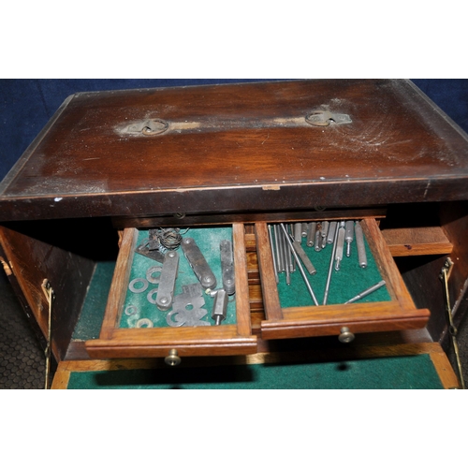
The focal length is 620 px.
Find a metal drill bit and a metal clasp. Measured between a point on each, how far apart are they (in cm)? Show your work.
Metal drill bit: at (330, 267), depth ≈ 67.2 cm
Metal clasp: at (148, 127), depth ≈ 72.1 cm
Difference across the image ≈ 25.9 cm
Depth difference = 72.1 - 67.2 = 4.9 cm
Straight-line distance = √(difference across the image² + depth difference²) = √(25.9² + 4.9²) = 26.4 cm
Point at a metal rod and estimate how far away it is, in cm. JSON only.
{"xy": [452, 328], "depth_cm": 71.7}
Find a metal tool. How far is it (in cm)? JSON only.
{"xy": [299, 265], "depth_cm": 67.8}
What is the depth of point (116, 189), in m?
0.623
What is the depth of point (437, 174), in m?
0.619
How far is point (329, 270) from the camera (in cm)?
67.0
